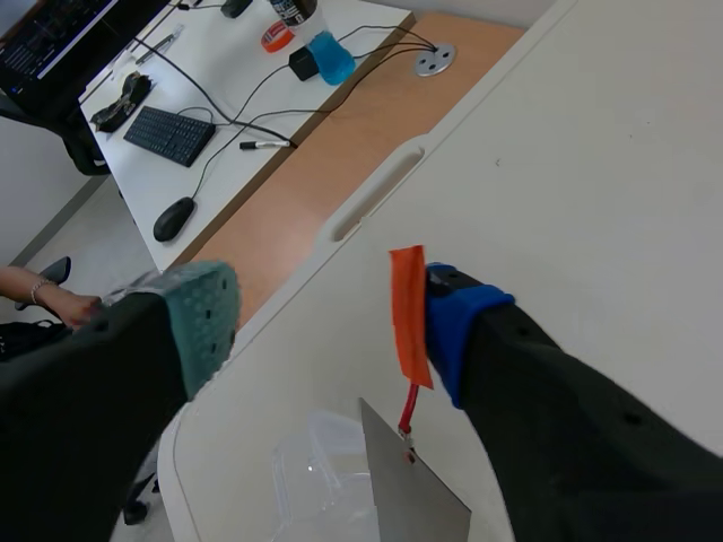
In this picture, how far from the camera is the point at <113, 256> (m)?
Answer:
2.488m
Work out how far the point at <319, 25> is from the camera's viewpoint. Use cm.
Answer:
78.7cm
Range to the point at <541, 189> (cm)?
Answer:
29.1cm
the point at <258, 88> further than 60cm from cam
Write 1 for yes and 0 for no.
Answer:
1
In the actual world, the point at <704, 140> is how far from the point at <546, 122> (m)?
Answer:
0.096m
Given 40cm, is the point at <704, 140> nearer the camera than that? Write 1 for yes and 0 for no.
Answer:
1
